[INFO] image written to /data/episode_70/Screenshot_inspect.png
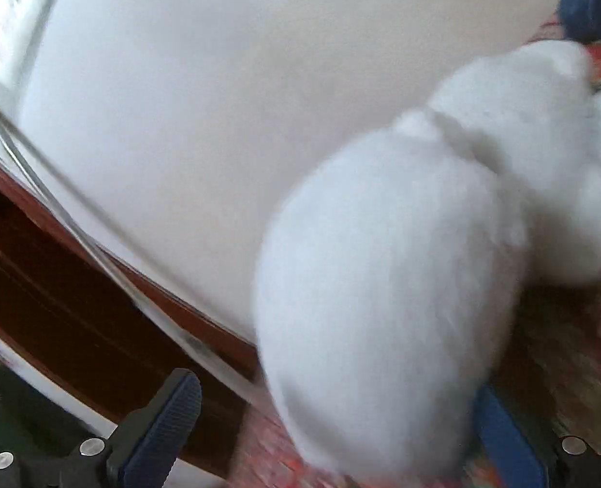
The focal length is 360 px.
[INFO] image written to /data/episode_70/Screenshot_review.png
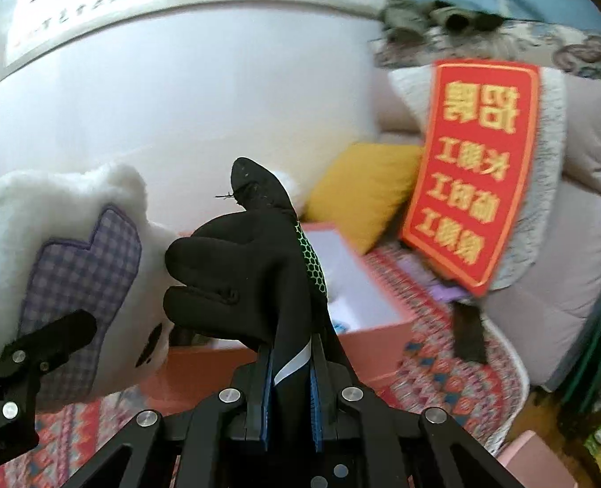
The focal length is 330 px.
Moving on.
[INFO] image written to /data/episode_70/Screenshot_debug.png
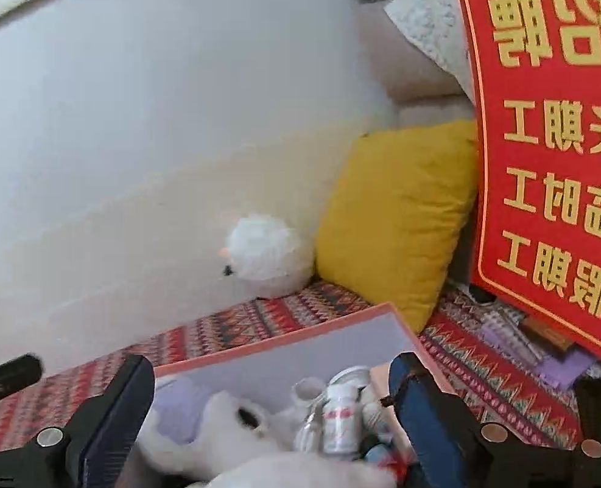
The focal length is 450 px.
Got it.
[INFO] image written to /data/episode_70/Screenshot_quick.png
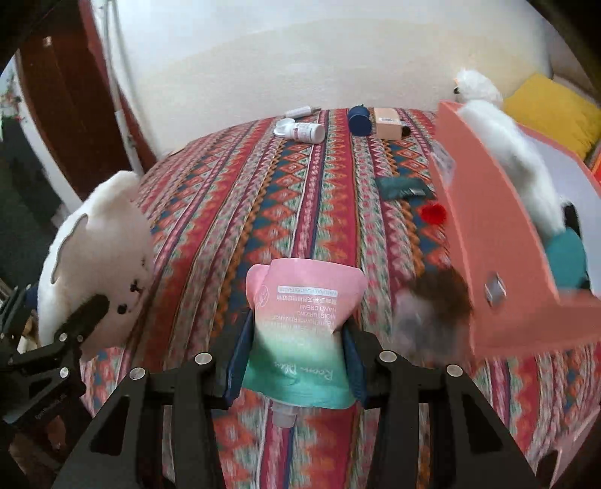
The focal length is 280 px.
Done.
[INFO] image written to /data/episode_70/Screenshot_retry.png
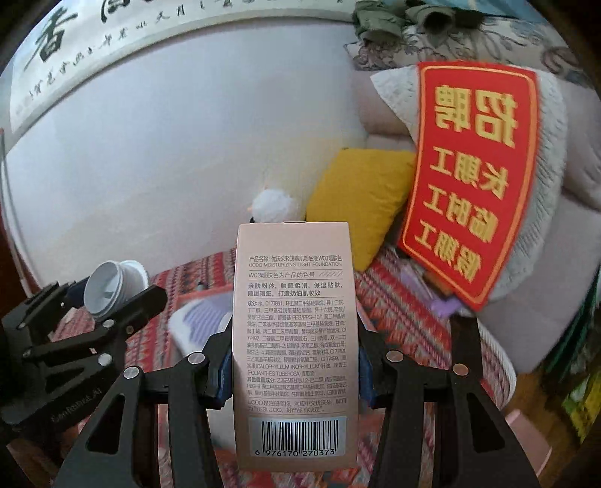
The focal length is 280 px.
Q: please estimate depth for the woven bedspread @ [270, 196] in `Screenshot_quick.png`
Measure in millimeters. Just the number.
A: 354
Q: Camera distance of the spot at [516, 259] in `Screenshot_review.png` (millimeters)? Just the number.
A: 503
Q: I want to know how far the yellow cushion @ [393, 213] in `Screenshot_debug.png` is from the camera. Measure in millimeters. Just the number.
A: 709
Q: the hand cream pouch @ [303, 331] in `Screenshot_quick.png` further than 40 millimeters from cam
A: Yes
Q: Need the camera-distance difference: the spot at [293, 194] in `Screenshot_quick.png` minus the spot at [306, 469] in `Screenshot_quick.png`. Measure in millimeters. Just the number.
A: 192
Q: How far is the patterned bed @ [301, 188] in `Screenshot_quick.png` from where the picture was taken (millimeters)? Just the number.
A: 352
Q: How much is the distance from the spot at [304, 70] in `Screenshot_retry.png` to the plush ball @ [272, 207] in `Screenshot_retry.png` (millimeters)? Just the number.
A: 474
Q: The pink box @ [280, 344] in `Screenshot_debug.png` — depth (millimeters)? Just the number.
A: 493
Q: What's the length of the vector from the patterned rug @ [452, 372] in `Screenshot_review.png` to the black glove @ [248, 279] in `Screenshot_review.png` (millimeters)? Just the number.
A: 445
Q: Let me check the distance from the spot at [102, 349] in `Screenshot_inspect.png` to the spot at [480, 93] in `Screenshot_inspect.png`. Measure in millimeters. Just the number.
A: 1661
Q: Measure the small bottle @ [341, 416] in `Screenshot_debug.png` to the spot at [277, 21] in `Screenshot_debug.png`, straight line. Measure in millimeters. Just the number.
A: 751
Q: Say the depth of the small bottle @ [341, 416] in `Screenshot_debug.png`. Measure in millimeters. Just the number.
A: 453
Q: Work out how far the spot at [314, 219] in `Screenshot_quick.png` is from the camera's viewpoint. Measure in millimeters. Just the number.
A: 310
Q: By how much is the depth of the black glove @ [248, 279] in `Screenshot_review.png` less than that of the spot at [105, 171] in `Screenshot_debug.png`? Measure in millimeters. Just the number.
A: 648
